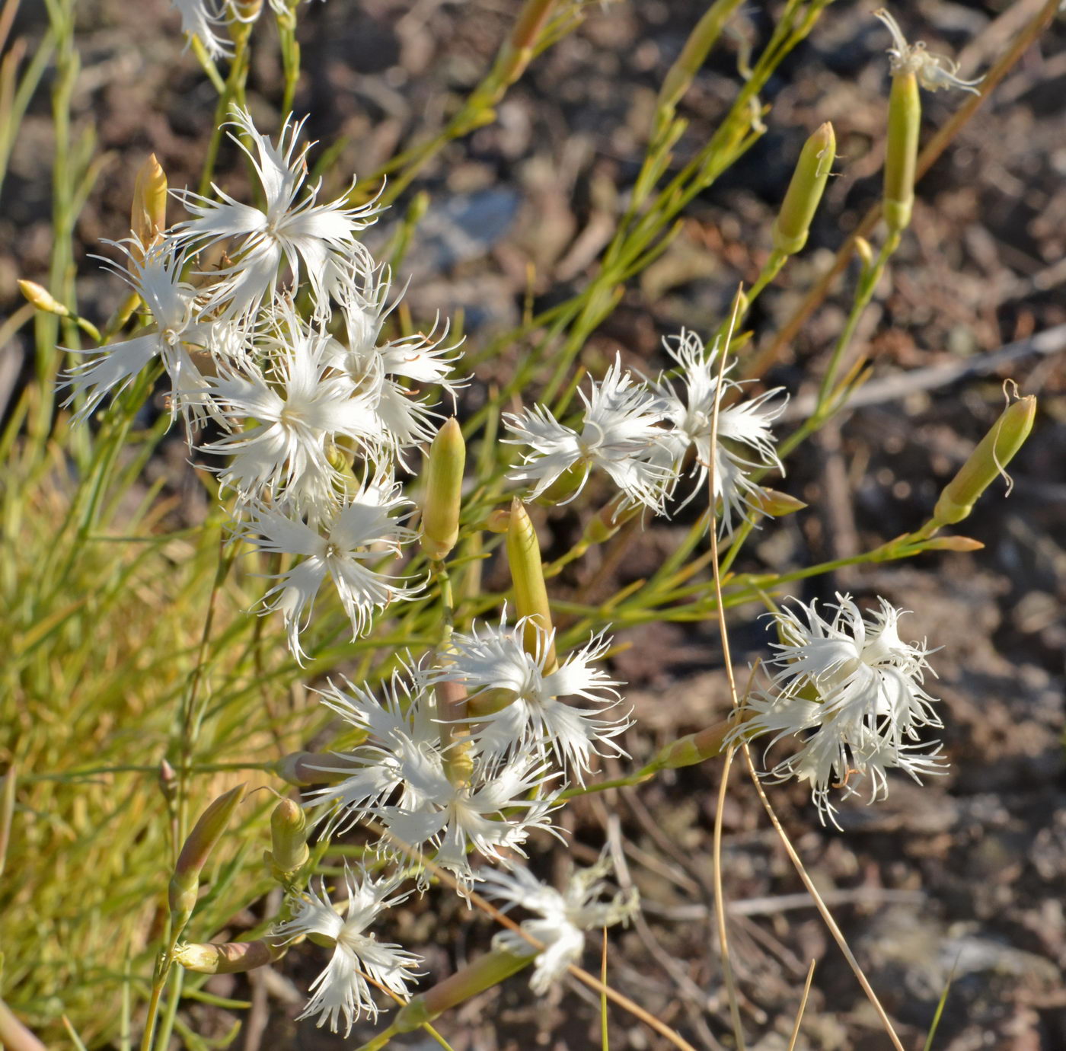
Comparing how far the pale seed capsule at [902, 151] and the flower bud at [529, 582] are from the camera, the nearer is the flower bud.
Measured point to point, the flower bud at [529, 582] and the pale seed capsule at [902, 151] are four inches apart.
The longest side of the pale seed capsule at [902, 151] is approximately one inch.
